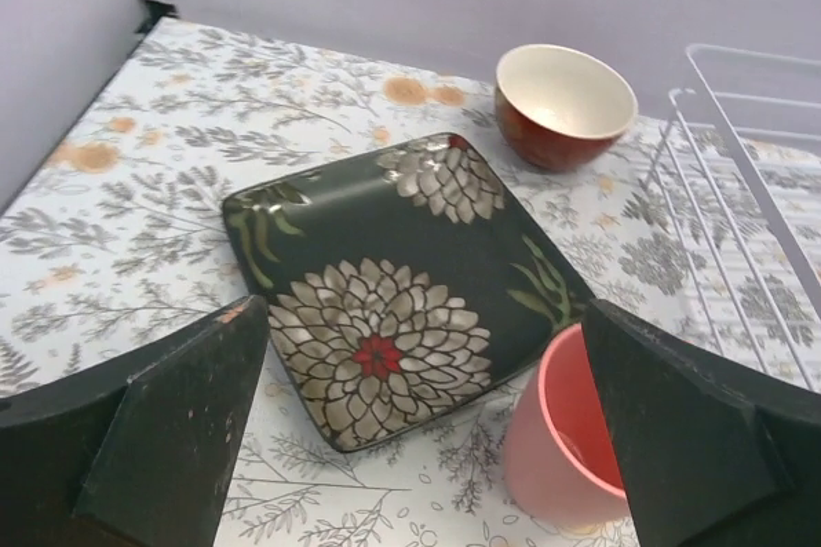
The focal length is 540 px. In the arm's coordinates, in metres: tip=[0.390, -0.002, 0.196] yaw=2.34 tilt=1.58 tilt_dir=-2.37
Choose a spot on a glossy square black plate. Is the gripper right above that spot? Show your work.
Glossy square black plate: at (400, 276)
Where the gripper would land: (367, 495)
Offset right in the picture ≈ 0.010 m
Offset up in the picture ≈ 0.134 m
Picture right, in the arm's axes = (cos(yaw), sin(yaw)) = (cos(2.34), sin(2.34)) = (-0.696, 0.718)
Picture up, in the arm's axes = (-sin(yaw), cos(yaw)) = (-0.718, -0.696)
Move = offset right · picture right + offset up · picture up = 0.010 · (-0.696, 0.718) + 0.134 · (-0.718, -0.696) = (-0.103, -0.086) m
Goal = tip + move = (0.390, -0.002) + (-0.103, -0.086) = (0.287, -0.088) m
Length of the move = √((-0.103)² + (-0.086)²) = 0.134 m
Lined up (within 0.02 m)? 0.134 ≥ 0.02, so no
